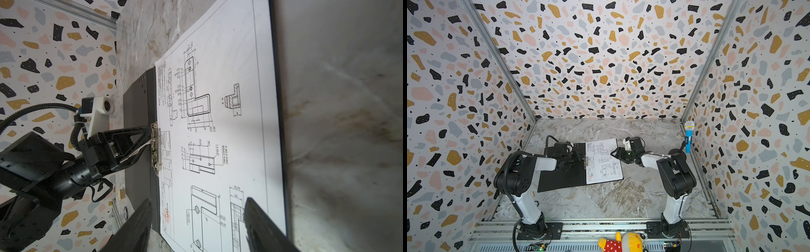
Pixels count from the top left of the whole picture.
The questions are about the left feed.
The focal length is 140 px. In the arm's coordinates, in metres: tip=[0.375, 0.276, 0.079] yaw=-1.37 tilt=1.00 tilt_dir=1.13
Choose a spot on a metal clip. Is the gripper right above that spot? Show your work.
Metal clip: at (157, 152)
Going straight down, the gripper lands at: (244, 185)
Offset right in the image: about -0.180 m
Offset up in the image: about 0.013 m
Image right, in the arm's axes = (cos(yaw), sin(yaw)) = (cos(-1.37), sin(-1.37)) = (0.199, -0.980)
Image up, in the arm's axes = (-sin(yaw), cos(yaw)) = (0.980, 0.199)
Move = offset right * image right + offset up * image up = -0.180 * (0.199, -0.980) + 0.013 * (0.980, 0.199) = (-0.023, 0.179) m
Goal = tip + move = (0.375, 0.276) + (-0.023, 0.179) = (0.352, 0.455) m
Length of the move = sqrt((-0.023)^2 + 0.179^2) = 0.180 m
Lined up (within 0.02 m)? 0.180 >= 0.02, so no
